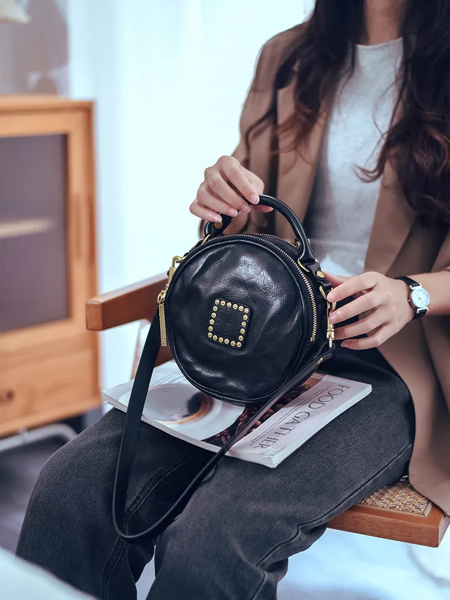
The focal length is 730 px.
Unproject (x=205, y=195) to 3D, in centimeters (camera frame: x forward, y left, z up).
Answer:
(90, 2, 13)

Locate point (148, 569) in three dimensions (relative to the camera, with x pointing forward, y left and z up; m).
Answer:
(1.29, 0.14, -0.48)

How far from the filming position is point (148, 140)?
169 centimetres

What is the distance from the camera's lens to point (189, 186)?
64.1 inches

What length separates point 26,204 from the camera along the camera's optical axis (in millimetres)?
1649

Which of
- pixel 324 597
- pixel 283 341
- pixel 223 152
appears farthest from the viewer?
pixel 223 152

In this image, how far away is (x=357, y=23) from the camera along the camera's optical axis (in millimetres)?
1044

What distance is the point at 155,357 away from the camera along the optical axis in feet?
2.83

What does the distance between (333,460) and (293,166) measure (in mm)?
447

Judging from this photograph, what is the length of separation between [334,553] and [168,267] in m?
0.73

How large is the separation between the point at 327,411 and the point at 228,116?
0.87m

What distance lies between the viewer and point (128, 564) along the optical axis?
0.78 metres

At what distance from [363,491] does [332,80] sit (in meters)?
0.58

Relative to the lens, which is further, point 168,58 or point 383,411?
point 168,58

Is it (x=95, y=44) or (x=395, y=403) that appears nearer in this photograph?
(x=395, y=403)

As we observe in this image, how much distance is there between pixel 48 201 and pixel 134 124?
269mm

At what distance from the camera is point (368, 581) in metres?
1.26

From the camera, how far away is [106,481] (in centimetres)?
78

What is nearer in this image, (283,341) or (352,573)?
(283,341)

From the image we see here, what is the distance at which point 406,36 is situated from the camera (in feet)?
3.21

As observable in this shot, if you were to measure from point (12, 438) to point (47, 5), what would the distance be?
1.08 meters

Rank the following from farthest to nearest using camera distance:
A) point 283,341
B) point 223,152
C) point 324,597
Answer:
point 223,152
point 324,597
point 283,341

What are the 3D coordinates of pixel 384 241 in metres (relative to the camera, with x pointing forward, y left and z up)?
(0.94, -0.21, 0.08)
